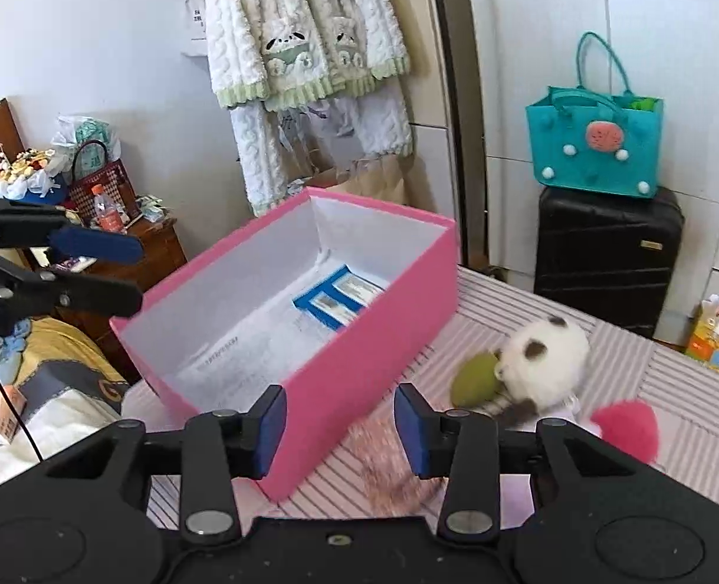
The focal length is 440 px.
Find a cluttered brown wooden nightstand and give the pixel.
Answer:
[150, 248]

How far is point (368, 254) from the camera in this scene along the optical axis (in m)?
0.496

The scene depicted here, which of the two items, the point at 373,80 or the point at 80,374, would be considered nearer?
the point at 80,374

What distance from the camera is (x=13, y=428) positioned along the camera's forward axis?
66.7 centimetres

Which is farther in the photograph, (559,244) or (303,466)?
(559,244)

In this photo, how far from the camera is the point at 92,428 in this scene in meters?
0.676

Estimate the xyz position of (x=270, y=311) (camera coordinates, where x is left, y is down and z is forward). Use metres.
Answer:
(0.102, 0.022, 0.496)

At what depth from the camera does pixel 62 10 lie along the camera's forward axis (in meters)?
0.913

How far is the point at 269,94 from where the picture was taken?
0.935 m

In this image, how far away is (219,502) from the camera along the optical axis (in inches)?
2.62

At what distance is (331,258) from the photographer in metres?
0.546

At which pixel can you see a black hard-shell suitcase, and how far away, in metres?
(607, 257), 0.844 metres

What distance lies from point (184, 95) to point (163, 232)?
58.2 centimetres

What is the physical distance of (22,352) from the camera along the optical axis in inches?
33.26

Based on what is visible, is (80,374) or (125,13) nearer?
(80,374)

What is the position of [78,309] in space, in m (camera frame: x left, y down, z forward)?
(0.125, 0.008, 0.167)

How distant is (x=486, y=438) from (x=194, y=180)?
160.9cm

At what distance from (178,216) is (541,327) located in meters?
1.464

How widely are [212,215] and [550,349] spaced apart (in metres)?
1.508
